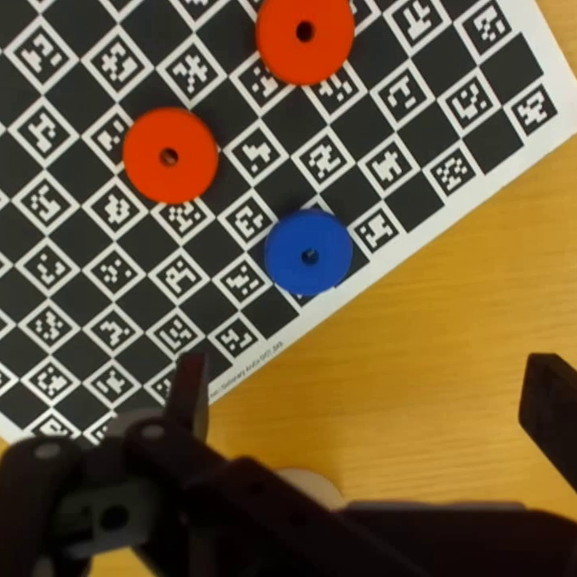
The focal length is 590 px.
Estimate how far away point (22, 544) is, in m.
0.085
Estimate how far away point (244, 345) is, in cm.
27.5
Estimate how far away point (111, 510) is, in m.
0.113
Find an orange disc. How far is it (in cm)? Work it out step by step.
Position in the image: (170, 149)
Opposite edges: (170, 107), (170, 203)
Size in pixels = 203 − 107 = 96 px
Actual size ≈ 3.6 cm
Distance = focal length × actual size / size in pixels = 590 × 3.6 / 96 = 22.1 cm
